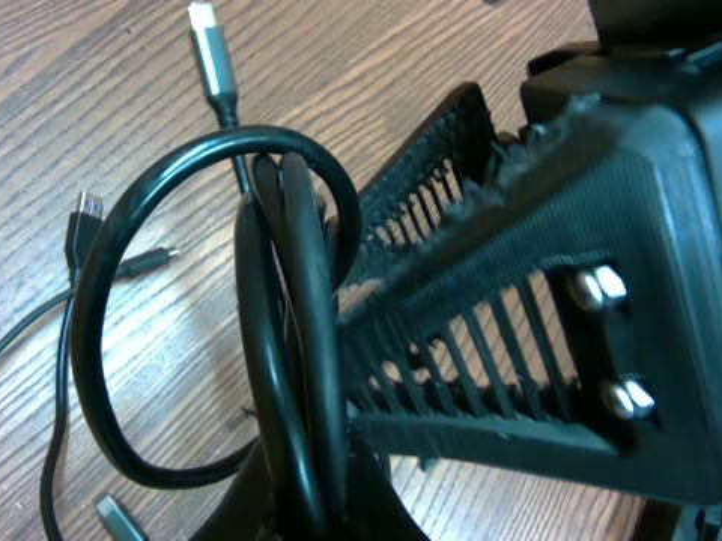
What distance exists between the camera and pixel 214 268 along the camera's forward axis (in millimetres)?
274

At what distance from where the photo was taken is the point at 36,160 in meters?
0.250

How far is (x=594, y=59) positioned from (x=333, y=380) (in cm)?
8.2

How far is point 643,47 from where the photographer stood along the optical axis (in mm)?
95

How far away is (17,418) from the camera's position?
8.46 inches

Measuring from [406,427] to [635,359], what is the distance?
0.041 metres

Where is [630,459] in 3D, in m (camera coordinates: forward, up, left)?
(0.082, -0.031, -0.043)

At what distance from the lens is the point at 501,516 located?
0.305 m

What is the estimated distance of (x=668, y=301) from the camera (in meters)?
0.067

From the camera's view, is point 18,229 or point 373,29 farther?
point 373,29

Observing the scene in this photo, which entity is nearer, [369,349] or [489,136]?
[369,349]

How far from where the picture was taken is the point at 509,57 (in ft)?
1.416

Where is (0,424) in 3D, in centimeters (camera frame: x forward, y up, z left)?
(21.2, -7.2, 16.7)

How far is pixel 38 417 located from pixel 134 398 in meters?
0.043

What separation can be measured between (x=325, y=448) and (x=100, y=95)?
0.931ft

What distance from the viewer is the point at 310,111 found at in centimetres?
33.1

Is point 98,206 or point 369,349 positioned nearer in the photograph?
point 369,349
